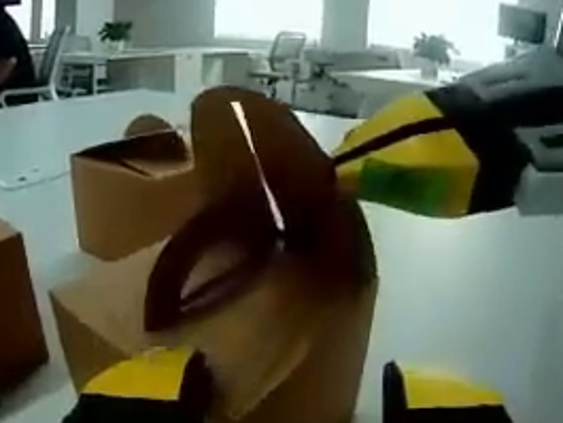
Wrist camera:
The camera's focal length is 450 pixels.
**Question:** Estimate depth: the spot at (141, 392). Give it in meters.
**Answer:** 0.09m

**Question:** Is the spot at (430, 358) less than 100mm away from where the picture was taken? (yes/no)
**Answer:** no

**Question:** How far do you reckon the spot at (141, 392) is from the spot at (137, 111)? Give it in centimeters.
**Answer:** 93cm

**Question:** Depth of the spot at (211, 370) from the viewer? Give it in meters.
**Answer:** 0.13m

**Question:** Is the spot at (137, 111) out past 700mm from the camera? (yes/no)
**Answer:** yes

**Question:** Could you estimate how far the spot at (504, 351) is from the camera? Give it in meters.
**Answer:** 0.26m

